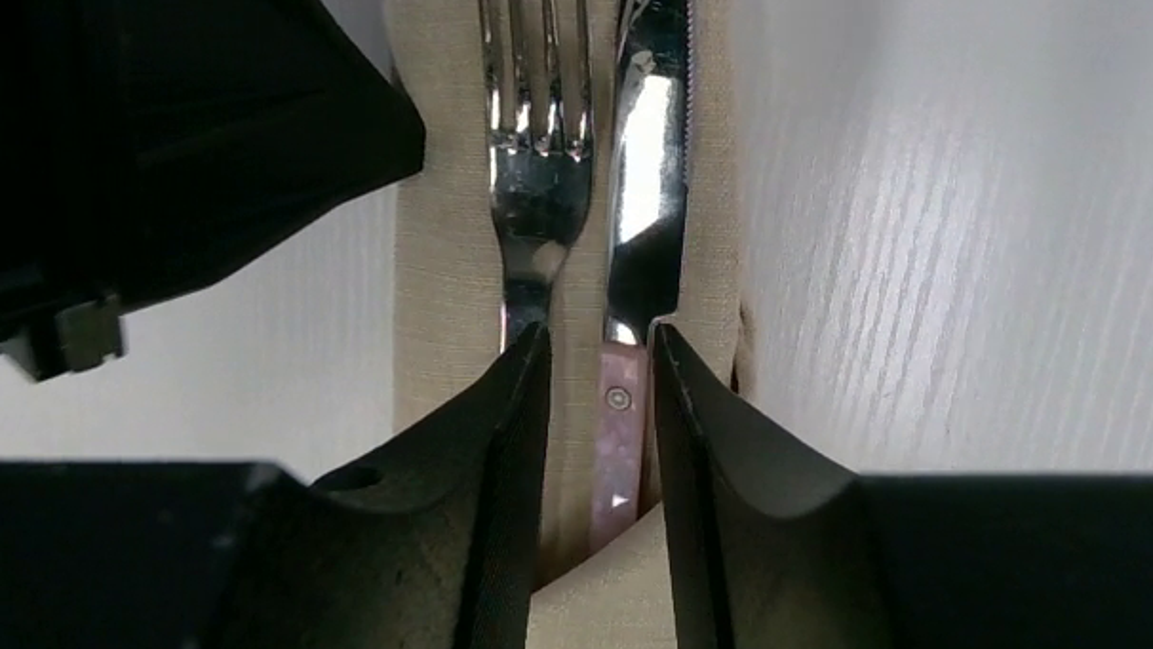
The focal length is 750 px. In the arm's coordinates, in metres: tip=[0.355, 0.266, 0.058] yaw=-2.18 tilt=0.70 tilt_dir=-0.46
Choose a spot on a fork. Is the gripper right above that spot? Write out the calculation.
Fork: pixel (539, 160)
Spot straight below the gripper: (607, 323)
Offset right in the image ≈ -0.015 m
Offset up in the image ≈ 0.035 m
Image right, in the arm's axes = (cos(yaw), sin(yaw)) = (cos(-2.18), sin(-2.18)) = (-0.572, -0.820)
Image up, in the arm's axes = (-sin(yaw), cos(yaw)) = (0.820, -0.572)
Move = offset right × image right + offset up × image up = -0.015 × (-0.572, -0.820) + 0.035 × (0.820, -0.572) = (0.037, -0.008) m
Goal = tip + move = (0.355, 0.266) + (0.037, -0.008) = (0.392, 0.258) m
Distance to move = √(0.037² + (-0.008)²) = 0.038 m
Lined up (within 0.02 m)? 0.038 ≥ 0.02, so no
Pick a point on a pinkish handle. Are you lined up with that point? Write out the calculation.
Pinkish handle: pixel (623, 383)
Spot straight below the gripper: (607, 323)
Offset right in the image ≈ 0.003 m
Offset up in the image ≈ -0.014 m
Image right, in the arm's axes = (cos(yaw), sin(yaw)) = (cos(-2.18), sin(-2.18)) = (-0.572, -0.820)
Image up, in the arm's axes = (-sin(yaw), cos(yaw)) = (0.820, -0.572)
Move = offset right × image right + offset up × image up = 0.003 × (-0.572, -0.820) + (-0.014) × (0.820, -0.572) = (-0.013, 0.006) m
Goal = tip + move = (0.355, 0.266) + (-0.013, 0.006) = (0.342, 0.272) m
Distance to move = √((-0.013)² + 0.006²) = 0.014 m
Lined up (within 0.02 m)? 0.014 < 0.02, so yes
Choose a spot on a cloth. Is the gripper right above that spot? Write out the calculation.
Cloth: pixel (602, 636)
Spot straight below the gripper: (607, 323)
Offset right in the image ≈ 0.000 m
Offset up in the image ≈ -0.078 m
Image right, in the arm's axes = (cos(yaw), sin(yaw)) = (cos(-2.18), sin(-2.18)) = (-0.572, -0.820)
Image up, in the arm's axes = (-sin(yaw), cos(yaw)) = (0.820, -0.572)
Move = offset right × image right + offset up × image up = 0.000 × (-0.572, -0.820) + (-0.078) × (0.820, -0.572) = (-0.064, 0.045) m
Goal = tip + move = (0.355, 0.266) + (-0.064, 0.045) = (0.291, 0.311) m
Distance to move = √((-0.064)² + 0.045²) = 0.078 m
Lined up (within 0.02 m)? 0.078 ≥ 0.02, so no
